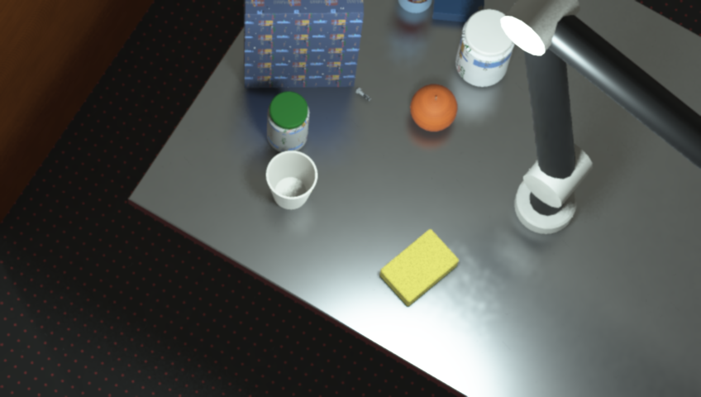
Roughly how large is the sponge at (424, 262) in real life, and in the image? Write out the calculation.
Real span ≈ 11.6 cm
Endpoints: (392, 290), (445, 246)
Span in pixels = sqrt((445 - 392)^2 + (290 - 246)^2) = 69 px
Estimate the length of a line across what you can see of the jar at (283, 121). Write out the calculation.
Real span ≈ 6.7 cm
Endpoints: (267, 121), (308, 121)
Span in pixels = 308 - 267 = 41 px
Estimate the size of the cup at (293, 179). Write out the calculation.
Real span ≈ 9.1 cm
Endpoints: (282, 152), (303, 202)
Span in pixels = sqrt((303 - 282)^2 + (202 - 152)^2) = 54 px
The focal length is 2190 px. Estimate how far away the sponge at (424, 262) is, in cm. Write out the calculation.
Depth = focal length * real span / span in pixels = 2190 * 11.6 / 69 = 368.2 cm
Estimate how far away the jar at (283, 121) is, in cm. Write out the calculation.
Depth = focal length * real span / span in pixels = 2190 * 6.7 / 41 = 357.9 cm
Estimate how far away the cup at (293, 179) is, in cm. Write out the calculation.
Depth = focal length * real span / span in pixels = 2190 * 9.1 / 54 = 369.1 cm
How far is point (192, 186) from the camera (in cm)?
364.1
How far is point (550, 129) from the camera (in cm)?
332.1
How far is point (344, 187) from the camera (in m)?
3.653
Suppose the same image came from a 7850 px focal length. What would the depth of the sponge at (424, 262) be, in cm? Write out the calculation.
Depth = focal length * real span / span in pixels = 7850 * 11.6 / 69 = 1319.7 cm
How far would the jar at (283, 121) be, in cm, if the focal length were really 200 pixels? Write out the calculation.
Depth = focal length * real span / span in pixels = 200 * 6.7 / 41 = 32.7 cm
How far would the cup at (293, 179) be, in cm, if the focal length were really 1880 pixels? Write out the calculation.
Depth = focal length * real span / span in pixels = 1880 * 9.1 / 54 = 316.8 cm
